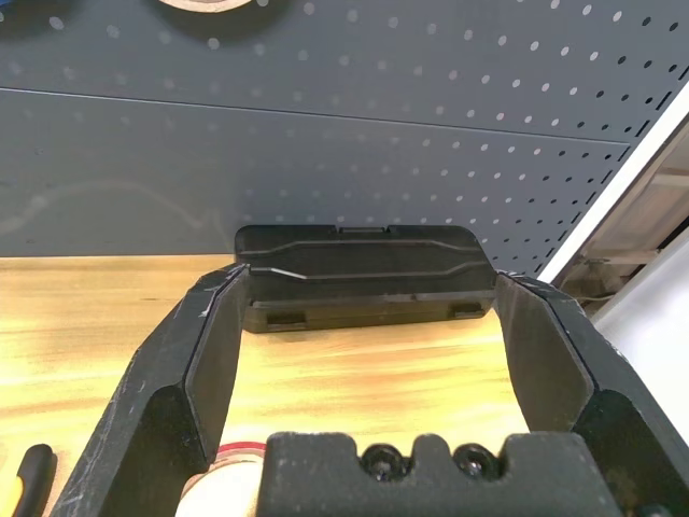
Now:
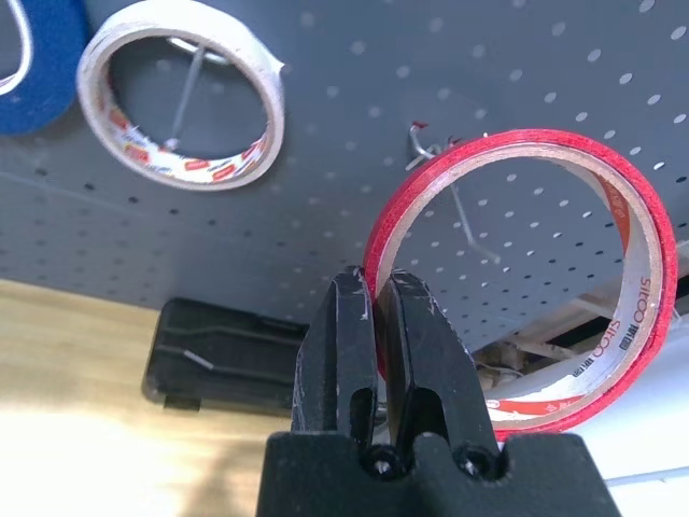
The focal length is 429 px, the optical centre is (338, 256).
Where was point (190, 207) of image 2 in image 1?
[226, 63]
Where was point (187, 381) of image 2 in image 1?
[284, 295]
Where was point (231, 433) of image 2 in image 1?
[349, 349]
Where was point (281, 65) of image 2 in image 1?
out of view
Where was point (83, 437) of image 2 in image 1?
hidden
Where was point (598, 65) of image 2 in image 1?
out of view
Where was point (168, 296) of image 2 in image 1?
[237, 221]
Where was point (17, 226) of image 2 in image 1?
[67, 161]
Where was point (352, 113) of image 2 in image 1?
out of view
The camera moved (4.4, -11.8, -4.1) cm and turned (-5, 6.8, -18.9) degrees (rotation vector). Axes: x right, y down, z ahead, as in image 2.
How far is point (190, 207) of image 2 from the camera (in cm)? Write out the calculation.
Match in image 1: (226, 63)
Lens distortion: small
Without the rotation = (226, 63) rotated by (5, -6.8, 18.9) degrees = (245, -28)
Shift in y = -28 − 207 = -235 px
Pixels from centre = -28 − 256 = -284 px
Depth = (focal length × move down − pixels from centre × move ahead) ÷ shift = (429 × (-11.8) − (-284) × (-4.1)) ÷ (-235) = (-5062.2 − 1164.4) ÷ (-235) = -6226.6 ÷ (-235) = 26.5 cm
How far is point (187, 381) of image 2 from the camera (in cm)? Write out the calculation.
Match in image 1: (284, 295)
Lens distortion: small
Without the rotation = (284, 295) rotated by (5, -6.8, 18.9) degrees = (228, 230)
Shift in y = 230 − 381 = -151 px
Pixels from centre = 230 − 256 = -26 px
Depth = (focal length × move down − pixels from centre × move ahead) ÷ shift = (429 × (-11.8) − (-26) × (-4.1)) ÷ (-151) = (-5062.2 − 106.6) ÷ (-151) = -5168.8 ÷ (-151) = 34.2 cm
